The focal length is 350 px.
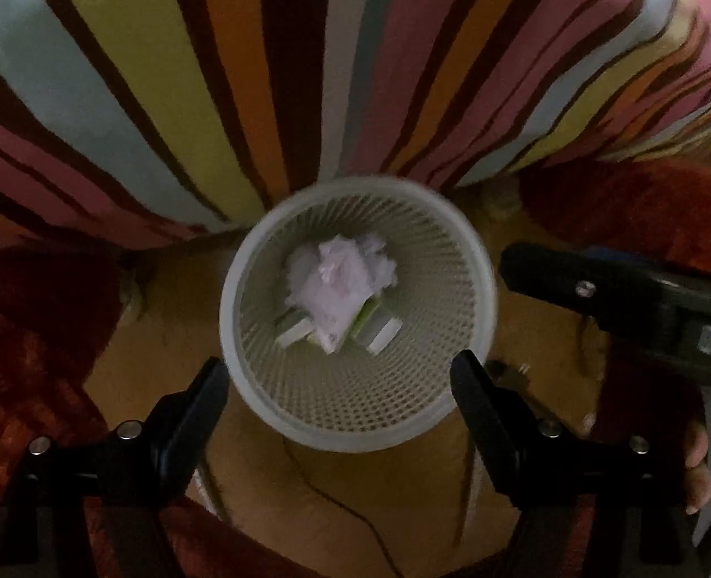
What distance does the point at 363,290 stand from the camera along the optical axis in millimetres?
387

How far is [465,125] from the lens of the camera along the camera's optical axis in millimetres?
203

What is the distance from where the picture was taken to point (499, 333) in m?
0.577

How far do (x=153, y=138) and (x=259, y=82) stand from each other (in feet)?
0.185

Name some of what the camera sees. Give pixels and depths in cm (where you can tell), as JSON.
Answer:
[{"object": "white plastic packet", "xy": [339, 286], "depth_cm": 38.7}, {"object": "pale mesh wastebasket", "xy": [357, 441]}, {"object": "thin black cable", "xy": [350, 511]}, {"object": "striped cloth", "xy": [227, 78], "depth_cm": 10.9}]

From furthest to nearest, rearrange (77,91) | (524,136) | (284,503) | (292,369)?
(284,503)
(292,369)
(524,136)
(77,91)

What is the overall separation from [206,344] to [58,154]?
1.333 feet

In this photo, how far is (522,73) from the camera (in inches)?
5.74

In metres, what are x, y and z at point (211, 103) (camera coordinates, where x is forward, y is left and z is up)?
(0.120, 0.059, 0.077)

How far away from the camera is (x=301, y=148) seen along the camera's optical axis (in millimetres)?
185

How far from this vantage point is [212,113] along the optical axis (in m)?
0.128

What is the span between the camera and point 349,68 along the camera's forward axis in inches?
4.90

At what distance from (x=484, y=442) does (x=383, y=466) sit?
0.529 metres

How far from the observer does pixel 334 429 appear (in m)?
0.308

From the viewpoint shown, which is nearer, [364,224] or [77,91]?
[77,91]

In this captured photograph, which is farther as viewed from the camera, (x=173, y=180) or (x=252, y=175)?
(x=252, y=175)

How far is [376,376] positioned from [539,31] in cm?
38.7

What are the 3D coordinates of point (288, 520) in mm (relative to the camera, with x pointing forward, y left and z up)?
(505, 113, -413)
